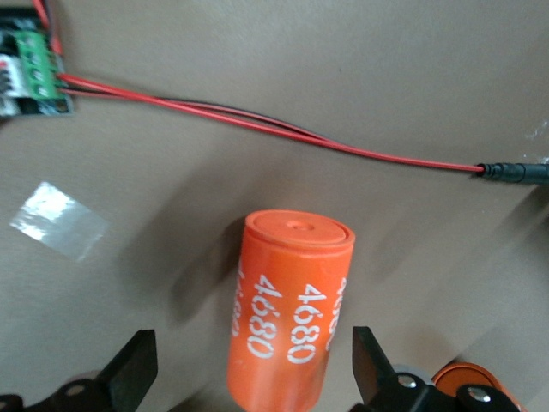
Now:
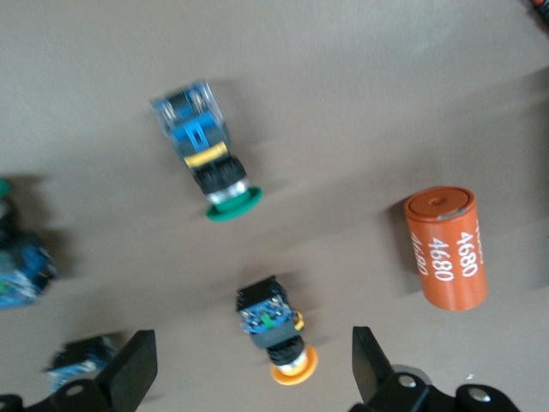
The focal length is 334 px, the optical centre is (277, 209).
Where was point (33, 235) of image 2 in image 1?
out of view
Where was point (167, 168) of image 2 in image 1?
out of view
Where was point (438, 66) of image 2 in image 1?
[399, 272]
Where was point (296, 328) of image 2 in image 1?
out of view
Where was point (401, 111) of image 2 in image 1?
[379, 327]
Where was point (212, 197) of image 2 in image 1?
out of view
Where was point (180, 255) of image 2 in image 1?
out of view
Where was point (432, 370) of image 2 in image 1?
out of view
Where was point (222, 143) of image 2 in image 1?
out of view
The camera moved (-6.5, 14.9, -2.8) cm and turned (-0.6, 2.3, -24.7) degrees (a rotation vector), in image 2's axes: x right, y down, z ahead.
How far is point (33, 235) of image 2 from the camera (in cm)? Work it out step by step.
Match in image 1: out of view, so can't triangulate
Depth ≈ 21.7 cm
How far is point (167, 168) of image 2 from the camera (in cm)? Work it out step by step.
Match in image 1: out of view, so can't triangulate
Depth ≈ 21.7 cm
